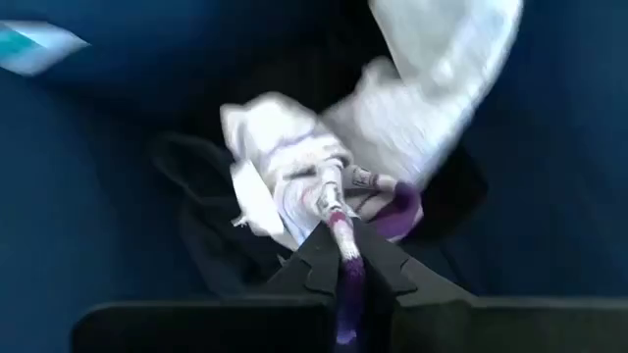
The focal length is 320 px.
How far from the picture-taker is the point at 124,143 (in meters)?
0.24

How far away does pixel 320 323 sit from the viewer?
3.5 cm

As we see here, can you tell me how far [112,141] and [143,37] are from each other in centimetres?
8.1

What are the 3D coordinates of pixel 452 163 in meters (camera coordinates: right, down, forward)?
(0.111, -0.011, 0.251)

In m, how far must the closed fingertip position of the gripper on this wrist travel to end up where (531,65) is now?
0.15

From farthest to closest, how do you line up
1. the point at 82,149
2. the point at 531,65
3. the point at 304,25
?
1. the point at 304,25
2. the point at 82,149
3. the point at 531,65

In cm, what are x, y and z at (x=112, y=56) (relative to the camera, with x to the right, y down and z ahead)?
(-12.9, -7.8, 20.4)

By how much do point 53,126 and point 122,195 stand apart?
0.194 feet

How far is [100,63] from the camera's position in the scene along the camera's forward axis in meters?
0.20

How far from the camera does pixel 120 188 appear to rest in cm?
22.5

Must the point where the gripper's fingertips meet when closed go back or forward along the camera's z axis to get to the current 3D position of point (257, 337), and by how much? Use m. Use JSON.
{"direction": "back", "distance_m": 0.074}

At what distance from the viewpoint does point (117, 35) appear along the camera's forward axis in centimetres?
19.3

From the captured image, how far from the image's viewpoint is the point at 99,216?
203 millimetres

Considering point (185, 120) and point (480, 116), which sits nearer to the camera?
point (480, 116)

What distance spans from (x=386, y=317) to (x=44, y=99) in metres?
0.24

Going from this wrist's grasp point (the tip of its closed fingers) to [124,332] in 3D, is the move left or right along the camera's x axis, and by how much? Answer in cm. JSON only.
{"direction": "left", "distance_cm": 3.1}

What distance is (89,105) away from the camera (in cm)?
22.7

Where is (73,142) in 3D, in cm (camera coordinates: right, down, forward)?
(-15.6, -2.2, 20.6)

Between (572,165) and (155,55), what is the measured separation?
27.0cm

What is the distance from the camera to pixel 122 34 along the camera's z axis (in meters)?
0.19

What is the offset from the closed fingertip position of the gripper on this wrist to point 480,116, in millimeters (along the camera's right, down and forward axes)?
(106, -61, 112)

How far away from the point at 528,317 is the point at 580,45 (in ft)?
0.55

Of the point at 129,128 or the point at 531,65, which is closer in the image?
the point at 531,65

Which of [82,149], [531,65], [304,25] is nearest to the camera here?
[531,65]

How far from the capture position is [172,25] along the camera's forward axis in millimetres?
204

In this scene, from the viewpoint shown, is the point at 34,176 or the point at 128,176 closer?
the point at 34,176
